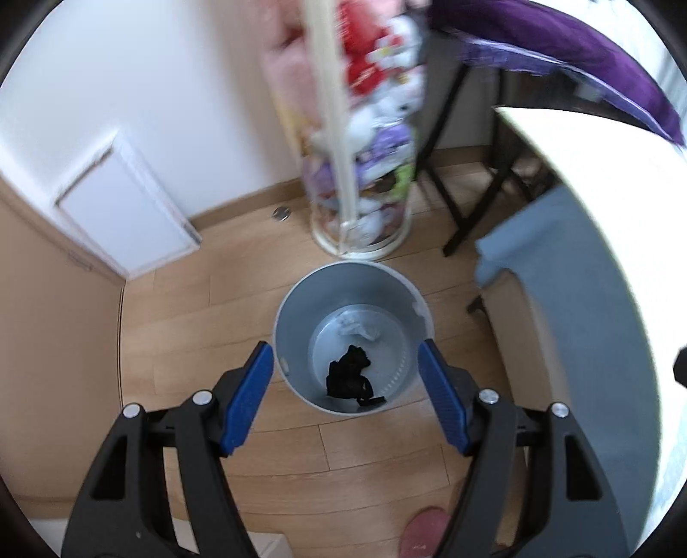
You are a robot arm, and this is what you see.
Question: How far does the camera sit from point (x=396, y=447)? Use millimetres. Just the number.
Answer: 515

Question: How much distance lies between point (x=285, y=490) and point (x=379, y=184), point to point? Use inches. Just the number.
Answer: 29.6

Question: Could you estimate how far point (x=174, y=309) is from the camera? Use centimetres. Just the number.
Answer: 72.6

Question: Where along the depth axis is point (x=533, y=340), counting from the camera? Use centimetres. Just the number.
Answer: 33.4

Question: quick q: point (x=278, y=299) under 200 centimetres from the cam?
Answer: yes

